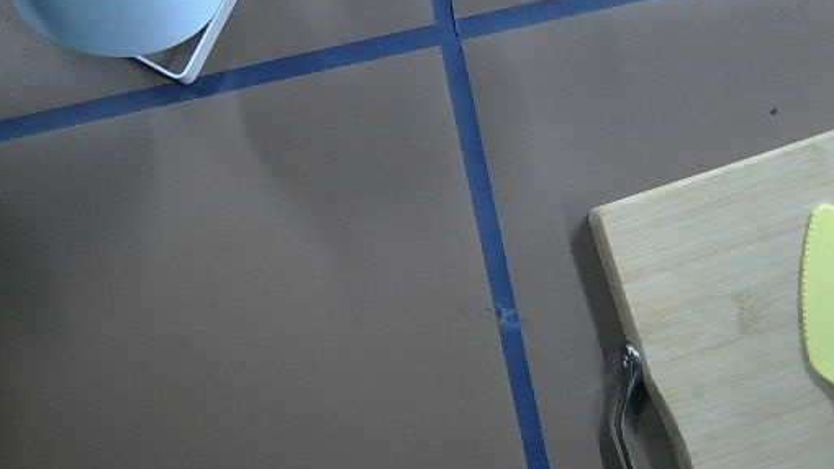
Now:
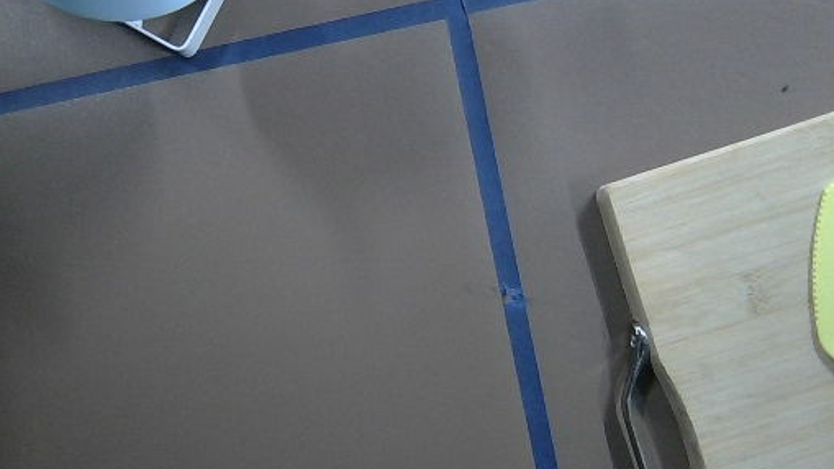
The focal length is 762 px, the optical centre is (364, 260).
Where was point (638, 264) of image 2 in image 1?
[629, 285]
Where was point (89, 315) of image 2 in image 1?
[90, 338]
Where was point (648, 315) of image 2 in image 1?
[640, 335]
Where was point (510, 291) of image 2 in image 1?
[505, 311]
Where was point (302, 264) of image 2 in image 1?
[300, 286]
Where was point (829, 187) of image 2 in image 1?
[818, 209]
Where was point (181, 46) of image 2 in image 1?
[180, 74]
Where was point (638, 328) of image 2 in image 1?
[630, 348]
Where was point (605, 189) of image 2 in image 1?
[597, 211]
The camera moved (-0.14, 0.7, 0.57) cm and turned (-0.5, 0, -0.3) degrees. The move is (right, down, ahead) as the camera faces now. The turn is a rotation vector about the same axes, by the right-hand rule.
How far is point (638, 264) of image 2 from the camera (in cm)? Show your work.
Match in image 1: (629, 285)
Lens distortion: small
Corrected for the turn = (629, 285) rotated by (0.5, 0, 0.3) degrees = (629, 280)
Disparity in y = 280 - 264 = 16 px
Pixels from centre = 280 - 260 = 20 px
Depth = (focal length * move down - pixels from centre * move ahead) / disparity = (762 * 0.7 - 20 * 0.57) / 16 = (533.4 - 11.4) / 16 = 522 / 16 = 32.6 cm
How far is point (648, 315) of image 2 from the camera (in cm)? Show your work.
Match in image 1: (640, 335)
Lens distortion: small
Corrected for the turn = (640, 335) rotated by (0.5, 0, 0.3) degrees = (639, 330)
Disparity in y = 330 - 315 = 15 px
Pixels from centre = 330 - 260 = 70 px
Depth = (focal length * move down - pixels from centre * move ahead) / disparity = (762 * 0.7 - 70 * 0.57) / 15 = (533.4 - 39.9) / 15 = 493.5 / 15 = 32.9 cm
